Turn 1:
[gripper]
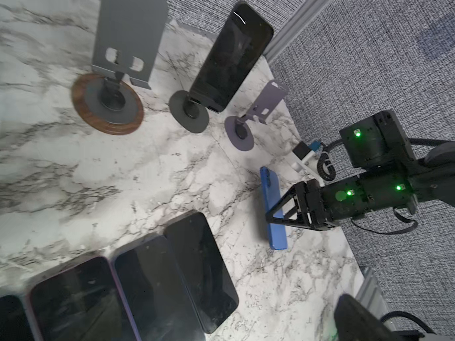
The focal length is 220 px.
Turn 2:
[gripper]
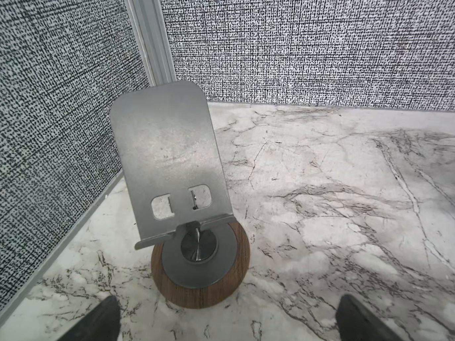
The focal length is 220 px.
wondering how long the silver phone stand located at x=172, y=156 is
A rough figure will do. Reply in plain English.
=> Around 165 millimeters long.
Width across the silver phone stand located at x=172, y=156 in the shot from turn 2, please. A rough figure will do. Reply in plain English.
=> Best guess: 68 millimeters.
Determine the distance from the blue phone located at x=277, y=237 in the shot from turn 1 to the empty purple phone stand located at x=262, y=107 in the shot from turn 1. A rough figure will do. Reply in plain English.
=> Best guess: 239 millimeters.
